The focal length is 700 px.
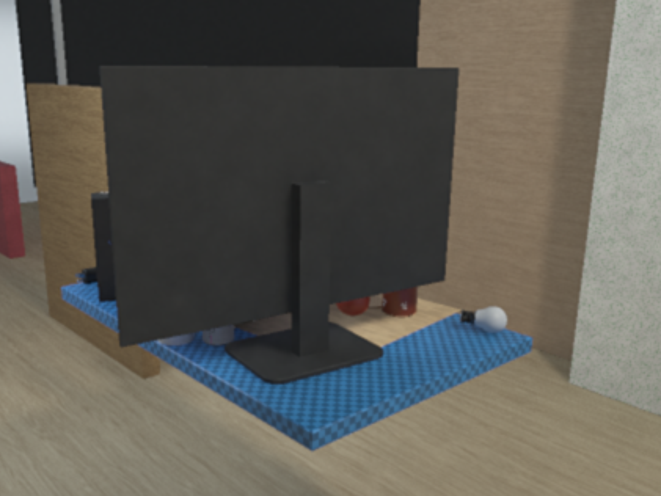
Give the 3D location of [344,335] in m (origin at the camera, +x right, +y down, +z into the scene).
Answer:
(0.024, 0.148, 1.186)

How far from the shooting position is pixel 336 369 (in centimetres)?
106.8

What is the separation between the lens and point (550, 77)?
253.9cm

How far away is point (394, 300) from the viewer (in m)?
1.29

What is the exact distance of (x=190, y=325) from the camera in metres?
1.00

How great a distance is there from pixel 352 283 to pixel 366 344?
10.3 cm

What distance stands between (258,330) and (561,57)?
176.9 cm

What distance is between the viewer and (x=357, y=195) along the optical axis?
3.675 ft

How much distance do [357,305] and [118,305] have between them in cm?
48.1

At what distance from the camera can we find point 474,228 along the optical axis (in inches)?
113.25

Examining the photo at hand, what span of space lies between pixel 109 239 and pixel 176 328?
422 mm

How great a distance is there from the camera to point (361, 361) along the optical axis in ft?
3.59

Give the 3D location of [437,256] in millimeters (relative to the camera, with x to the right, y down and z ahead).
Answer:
(189, 16, 1251)

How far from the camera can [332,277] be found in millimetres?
1127

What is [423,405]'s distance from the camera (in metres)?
2.27

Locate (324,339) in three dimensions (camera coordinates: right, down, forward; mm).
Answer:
(-10, 146, 1112)
